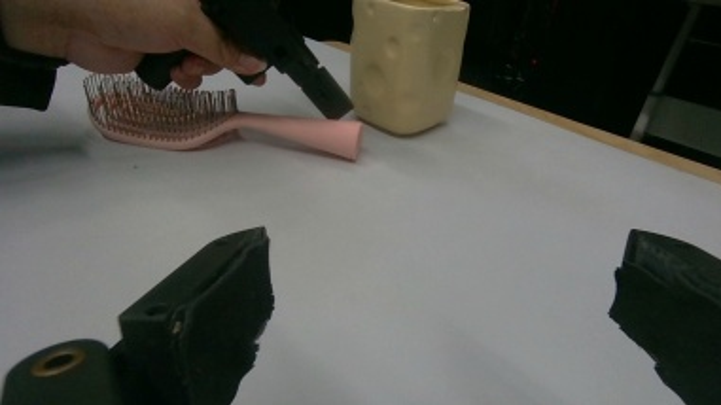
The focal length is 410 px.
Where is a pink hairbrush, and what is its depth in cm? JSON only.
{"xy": [175, 118], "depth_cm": 33.2}
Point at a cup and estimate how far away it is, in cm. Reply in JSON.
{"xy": [407, 38], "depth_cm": 32.9}
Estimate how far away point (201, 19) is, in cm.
26.2
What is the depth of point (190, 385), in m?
0.063
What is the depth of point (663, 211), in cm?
32.0
